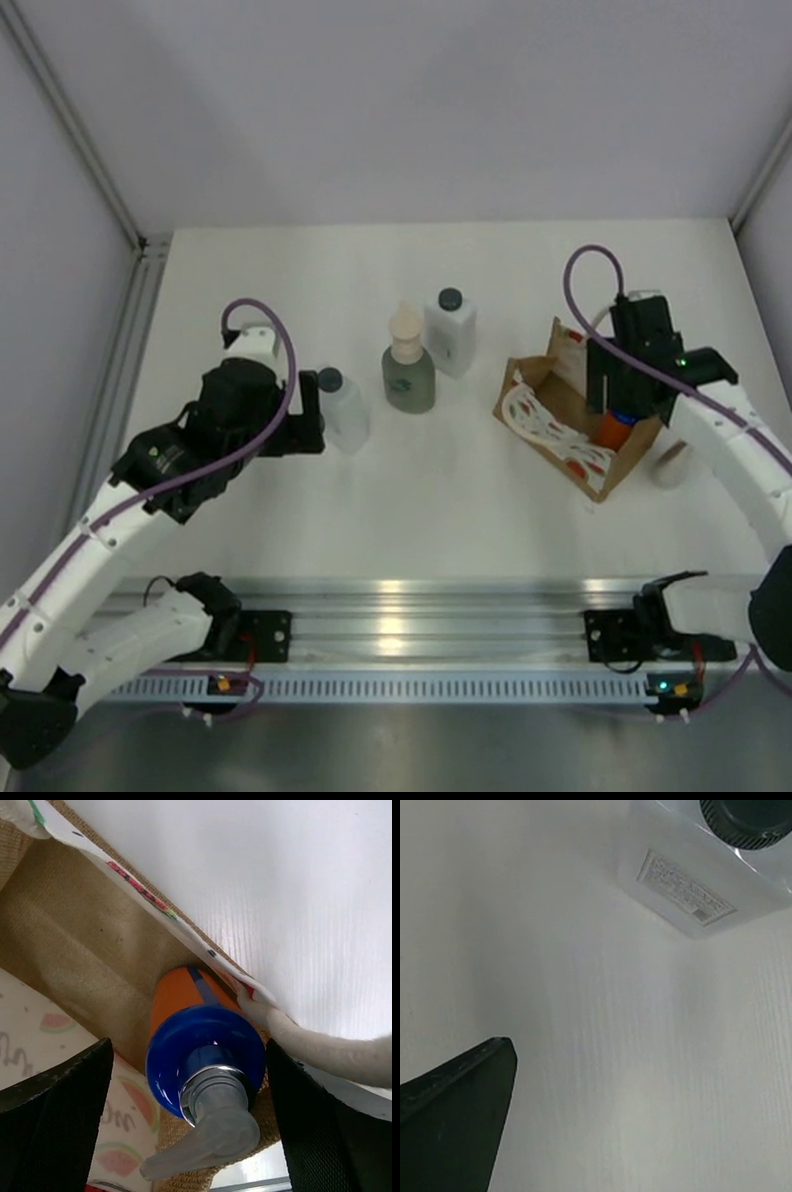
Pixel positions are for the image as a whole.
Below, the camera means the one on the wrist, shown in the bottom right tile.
The distance separating the spot at 714,1167 and the white bottle at 734,825 is roughly 25.0 cm.
The distance of the spot at 772,875 from the spot at 545,821 is about 19.8 cm.
The white bottle at 734,825 has a depth from the camera of 16.0 cm.
Seen from the camera, the spot at 545,821 lies at a depth of 33.5 cm.
The spot at 783,1150 lies at roughly 33.9 cm from the camera.
